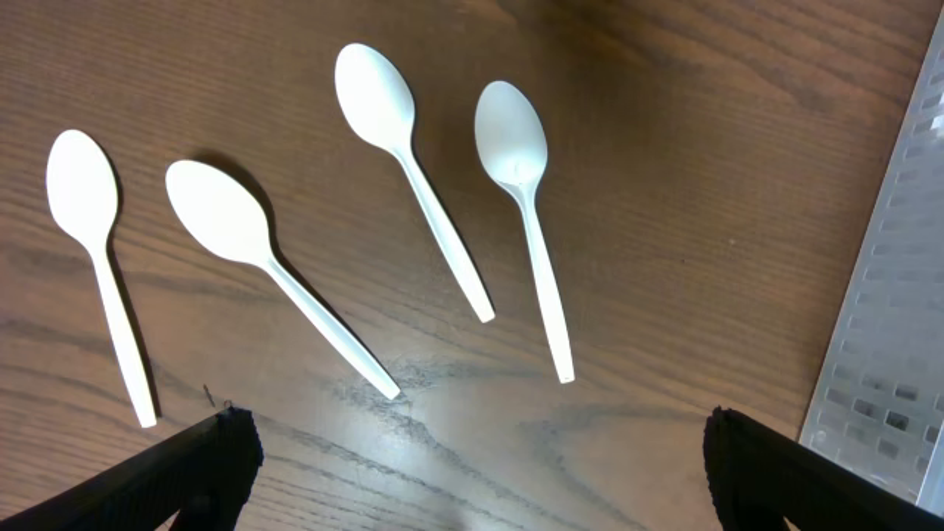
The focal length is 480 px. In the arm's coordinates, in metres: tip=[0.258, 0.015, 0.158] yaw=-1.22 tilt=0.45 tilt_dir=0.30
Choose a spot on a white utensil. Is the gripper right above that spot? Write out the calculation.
White utensil: pixel (375, 96)
Spot straight below the gripper: (466, 326)
Offset right in the picture ≈ -0.050 m
Offset up in the picture ≈ 0.125 m
Picture right, in the arm's axes = (cos(yaw), sin(yaw)) = (cos(-1.22), sin(-1.22)) = (0.344, -0.939)
Picture up, in the arm's axes = (-sin(yaw), cos(yaw)) = (0.939, 0.344)
Move = offset right × picture right + offset up × picture up = -0.050 × (0.344, -0.939) + 0.125 × (0.939, 0.344) = (0.100, 0.090) m
New position = tip + move = (0.258, 0.015) + (0.100, 0.090) = (0.358, 0.105) m
Distance to move = √(0.100² + 0.090²) = 0.135 m
Lined up (within 0.02 m)? 0.135 ≥ 0.02, so no
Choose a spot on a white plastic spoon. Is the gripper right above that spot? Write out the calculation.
White plastic spoon: pixel (217, 208)
Spot straight below the gripper: (466, 326)
Offset right in the picture ≈ -0.135 m
Offset up in the picture ≈ 0.063 m
Picture right, in the arm's axes = (cos(yaw), sin(yaw)) = (cos(-1.22), sin(-1.22)) = (0.344, -0.939)
Picture up, in the arm's axes = (-sin(yaw), cos(yaw)) = (0.939, 0.344)
Move = offset right × picture right + offset up × picture up = -0.135 × (0.344, -0.939) + 0.063 × (0.939, 0.344) = (0.013, 0.148) m
New position = tip + move = (0.258, 0.015) + (0.013, 0.148) = (0.271, 0.163) m
Distance to move = √(0.013² + 0.148²) = 0.149 m
Lined up (within 0.02 m)? 0.149 ≥ 0.02, so no
